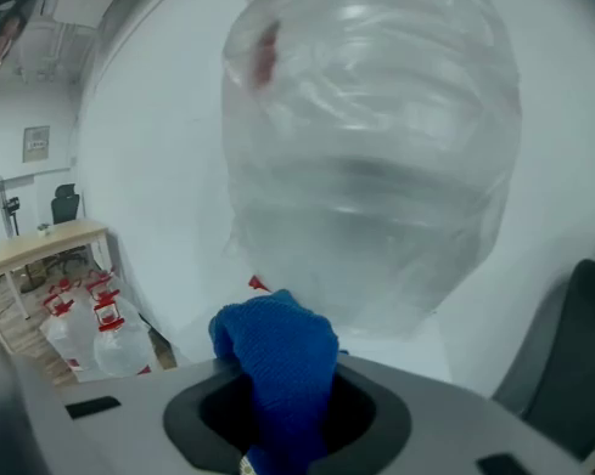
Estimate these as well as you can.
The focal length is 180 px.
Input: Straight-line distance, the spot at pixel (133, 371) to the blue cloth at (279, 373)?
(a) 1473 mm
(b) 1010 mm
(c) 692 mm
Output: b
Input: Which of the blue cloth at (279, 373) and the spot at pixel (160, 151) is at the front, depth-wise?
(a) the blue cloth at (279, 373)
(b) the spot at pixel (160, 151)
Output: a
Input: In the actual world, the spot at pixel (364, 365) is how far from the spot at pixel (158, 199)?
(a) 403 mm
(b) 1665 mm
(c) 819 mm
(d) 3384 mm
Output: c
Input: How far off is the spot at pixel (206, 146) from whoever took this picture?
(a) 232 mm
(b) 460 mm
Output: b
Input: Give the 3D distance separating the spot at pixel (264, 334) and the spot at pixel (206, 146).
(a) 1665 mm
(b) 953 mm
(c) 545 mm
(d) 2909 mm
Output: c
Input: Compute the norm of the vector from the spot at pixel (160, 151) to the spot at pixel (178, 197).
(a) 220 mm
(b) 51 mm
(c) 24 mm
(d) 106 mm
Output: a
